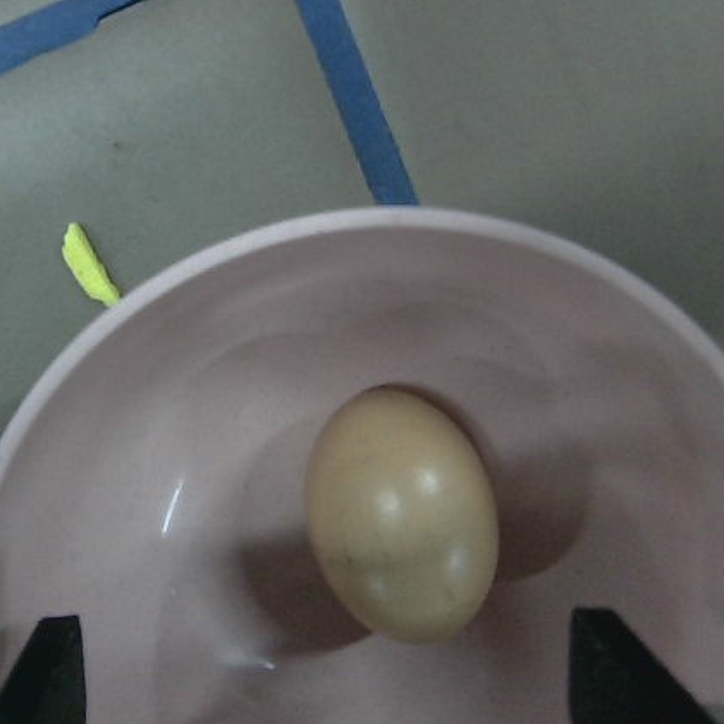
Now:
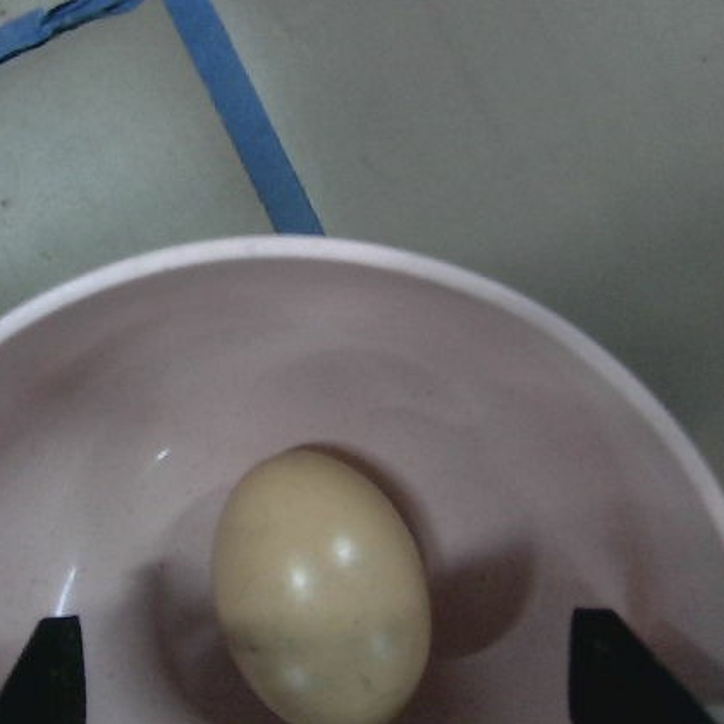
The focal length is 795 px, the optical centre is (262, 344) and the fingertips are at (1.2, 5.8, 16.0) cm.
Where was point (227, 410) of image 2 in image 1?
[317, 353]
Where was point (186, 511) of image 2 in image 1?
[274, 441]
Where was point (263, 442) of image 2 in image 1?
[349, 380]
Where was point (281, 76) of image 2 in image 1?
[384, 38]
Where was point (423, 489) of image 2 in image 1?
[495, 427]
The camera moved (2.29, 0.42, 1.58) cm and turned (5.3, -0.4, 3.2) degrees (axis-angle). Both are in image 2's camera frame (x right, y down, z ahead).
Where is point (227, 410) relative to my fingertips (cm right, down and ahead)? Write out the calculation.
In image 1: (317, 353)
Lens distortion: small
Without the rotation = (317, 353) rotated by (-5.3, 0.4, -3.2) degrees = (325, 424)
Parallax in x = 325 - 227 = 98 px
Pixels from centre = 325 - 262 = 63 px
Depth = (focal length · move right - pixels from centre · move ahead) / parallax = (795 · 2.29 - 63 · 1.58) / 98 = (1820.55 - 99.54) / 98 = 1721.01 / 98 = 17.6 cm
Right of the camera = (x - centre x) · depth / focal length = (227 - 262) · 17.6 / 795 = -0.8 cm
Down from the camera = (y - centre y) · depth / focal length = (410 - 344) · 17.6 / 795 = 1.5 cm
From the fingertips = (right, down, depth) - fingertips = (-0.8, 1.5, 17.6) - (1.2, 5.8, 16.0) = (-2.0, -4.3, 1.6) cm
Between the fingers? no
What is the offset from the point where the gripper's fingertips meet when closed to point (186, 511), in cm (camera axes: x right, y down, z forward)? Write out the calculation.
In image 1: (274, 441)
Lens distortion: small
Without the rotation = (274, 441) rotated by (-5.3, 0.4, -3.2) degrees = (287, 516)
Parallax in x = 287 - 186 = 101 px
Pixels from centre = 287 - 262 = 25 px
Depth = (focal length · move right - pixels from centre · move ahead) / parallax = (795 · 2.29 - 25 · 1.58) / 101 = (1820.55 - 39.5) / 101 = 1781.05 / 101 = 17.6 cm
Right of the camera = (x - centre x) · depth / focal length = (186 - 262) · 17.6 / 795 = -1.7 cm
Down from the camera = (y - centre y) · depth / focal length = (511 - 344) · 17.6 / 795 = 3.7 cm
From the fingertips = (right, down, depth) - fingertips = (-1.7, 3.7, 17.6) - (1.2, 5.8, 16.0) = (-2.9, -2.1, 1.6) cm
Between the fingers? no
